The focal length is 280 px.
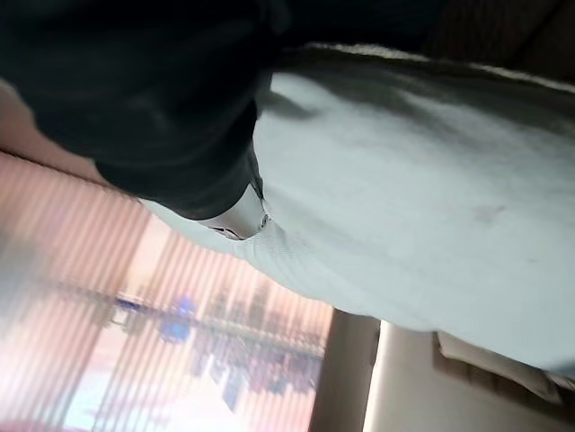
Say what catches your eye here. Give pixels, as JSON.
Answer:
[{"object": "duvet", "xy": [423, 216]}]

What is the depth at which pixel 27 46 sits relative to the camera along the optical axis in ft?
0.299
